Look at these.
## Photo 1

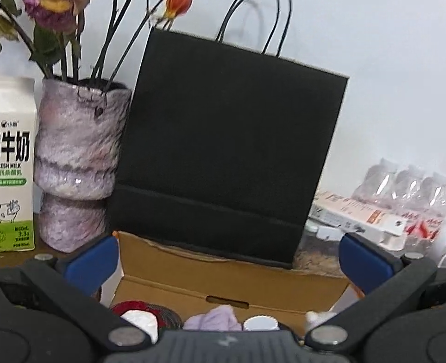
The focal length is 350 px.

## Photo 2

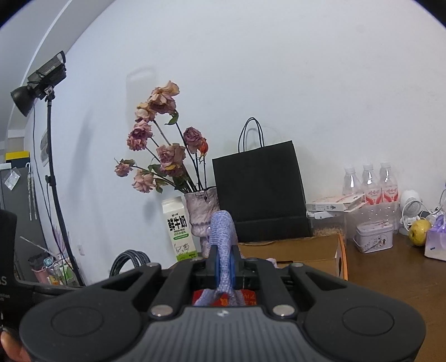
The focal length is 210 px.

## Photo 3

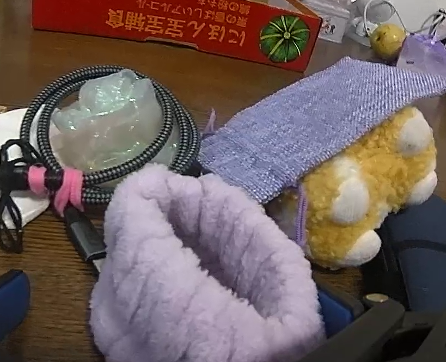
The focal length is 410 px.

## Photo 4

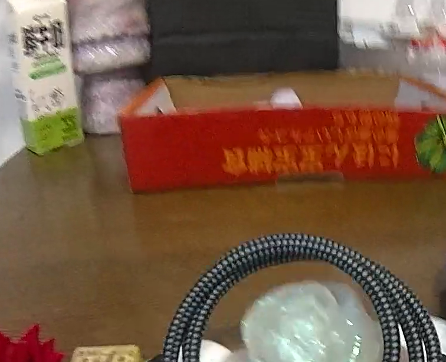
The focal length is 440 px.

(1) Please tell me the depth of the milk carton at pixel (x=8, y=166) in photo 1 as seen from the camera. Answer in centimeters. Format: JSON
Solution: {"value_cm": 37.7}
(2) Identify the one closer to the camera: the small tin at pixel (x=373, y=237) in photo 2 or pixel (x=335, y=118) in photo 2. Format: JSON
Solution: {"value": "small tin at pixel (x=373, y=237) in photo 2"}
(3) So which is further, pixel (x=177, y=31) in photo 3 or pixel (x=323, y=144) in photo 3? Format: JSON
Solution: {"value": "pixel (x=177, y=31) in photo 3"}
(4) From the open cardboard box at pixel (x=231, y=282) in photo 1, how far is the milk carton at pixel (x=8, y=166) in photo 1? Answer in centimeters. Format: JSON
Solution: {"value_cm": 32.5}
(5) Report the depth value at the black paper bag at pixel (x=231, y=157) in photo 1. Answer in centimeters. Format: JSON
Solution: {"value_cm": 42.7}
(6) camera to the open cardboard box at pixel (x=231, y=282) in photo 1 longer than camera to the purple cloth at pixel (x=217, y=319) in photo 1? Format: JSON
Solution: {"value": true}
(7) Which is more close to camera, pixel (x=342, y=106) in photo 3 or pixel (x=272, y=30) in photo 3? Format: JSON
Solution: {"value": "pixel (x=342, y=106) in photo 3"}
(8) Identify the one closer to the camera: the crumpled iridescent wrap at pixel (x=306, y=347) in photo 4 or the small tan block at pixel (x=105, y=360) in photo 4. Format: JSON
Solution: {"value": "crumpled iridescent wrap"}
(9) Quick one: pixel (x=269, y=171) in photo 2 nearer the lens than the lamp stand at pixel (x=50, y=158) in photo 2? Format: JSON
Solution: {"value": true}
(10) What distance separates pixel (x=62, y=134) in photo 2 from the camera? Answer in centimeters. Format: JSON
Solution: {"value_cm": 121.8}
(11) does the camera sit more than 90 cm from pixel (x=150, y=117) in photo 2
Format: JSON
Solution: {"value": false}
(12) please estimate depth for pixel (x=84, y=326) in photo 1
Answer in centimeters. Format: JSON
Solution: {"value_cm": 6.4}
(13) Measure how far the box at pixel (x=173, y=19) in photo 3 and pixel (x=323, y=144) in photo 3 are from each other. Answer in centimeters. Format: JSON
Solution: {"value_cm": 29.3}
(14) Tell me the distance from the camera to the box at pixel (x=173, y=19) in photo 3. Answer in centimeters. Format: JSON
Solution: {"value_cm": 41.6}
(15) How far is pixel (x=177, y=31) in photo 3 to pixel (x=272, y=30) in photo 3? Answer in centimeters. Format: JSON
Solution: {"value_cm": 10.8}
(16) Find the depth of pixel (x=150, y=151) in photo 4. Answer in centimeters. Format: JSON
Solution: {"value_cm": 37.9}
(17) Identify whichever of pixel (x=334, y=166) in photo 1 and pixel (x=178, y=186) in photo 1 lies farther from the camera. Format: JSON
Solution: {"value": "pixel (x=334, y=166) in photo 1"}
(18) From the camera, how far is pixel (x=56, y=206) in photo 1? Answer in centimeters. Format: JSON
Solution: {"value_cm": 44.0}
